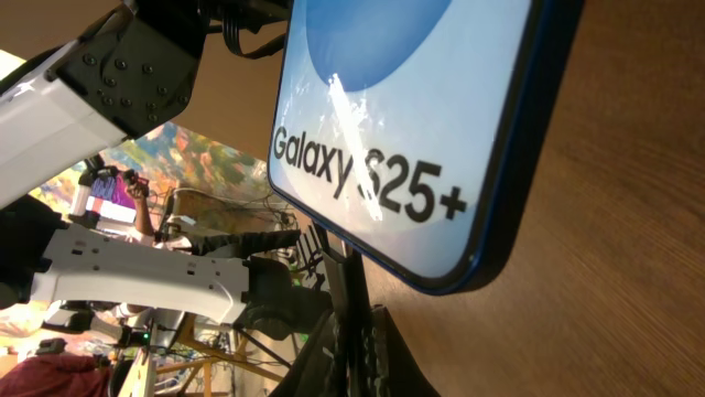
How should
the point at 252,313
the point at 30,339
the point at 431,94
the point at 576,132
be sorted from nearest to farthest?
the point at 431,94 < the point at 576,132 < the point at 252,313 < the point at 30,339

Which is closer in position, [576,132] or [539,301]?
[539,301]

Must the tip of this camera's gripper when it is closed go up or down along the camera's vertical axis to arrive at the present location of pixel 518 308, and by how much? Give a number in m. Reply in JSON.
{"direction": "down", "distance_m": 0.067}

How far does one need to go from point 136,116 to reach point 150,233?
7.761 feet

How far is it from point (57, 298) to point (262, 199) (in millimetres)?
2453

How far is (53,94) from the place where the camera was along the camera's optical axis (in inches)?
8.47

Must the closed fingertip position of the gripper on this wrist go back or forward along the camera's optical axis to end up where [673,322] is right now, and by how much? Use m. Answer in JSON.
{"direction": "forward", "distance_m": 0.145}

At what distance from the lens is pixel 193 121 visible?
839mm

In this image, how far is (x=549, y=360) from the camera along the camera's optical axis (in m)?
0.29

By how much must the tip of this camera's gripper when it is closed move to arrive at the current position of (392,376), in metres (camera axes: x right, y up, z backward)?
(0.008, 0.004, 0.034)

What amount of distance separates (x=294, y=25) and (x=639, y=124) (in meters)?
0.32

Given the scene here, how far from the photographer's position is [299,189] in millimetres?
89

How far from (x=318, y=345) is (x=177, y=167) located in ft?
9.28

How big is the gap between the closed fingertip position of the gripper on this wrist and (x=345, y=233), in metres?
0.04

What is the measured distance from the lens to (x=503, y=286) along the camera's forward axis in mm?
344

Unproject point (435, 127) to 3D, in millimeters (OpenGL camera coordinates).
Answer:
(13, 11, -54)

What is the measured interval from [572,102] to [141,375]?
1.80m

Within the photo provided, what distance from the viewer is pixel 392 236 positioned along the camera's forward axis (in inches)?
2.37

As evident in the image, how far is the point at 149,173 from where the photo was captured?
2562 millimetres

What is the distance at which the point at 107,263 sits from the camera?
351mm

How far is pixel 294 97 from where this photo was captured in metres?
0.09

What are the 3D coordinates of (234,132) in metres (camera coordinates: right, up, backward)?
(-0.286, 0.160, -0.885)

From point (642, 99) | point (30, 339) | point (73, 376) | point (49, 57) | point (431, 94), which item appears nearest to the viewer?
point (431, 94)

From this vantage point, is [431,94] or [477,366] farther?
[477,366]

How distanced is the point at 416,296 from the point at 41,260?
381mm

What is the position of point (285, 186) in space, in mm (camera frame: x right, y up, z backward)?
(-17, 3, -95)

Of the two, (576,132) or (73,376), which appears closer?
(576,132)
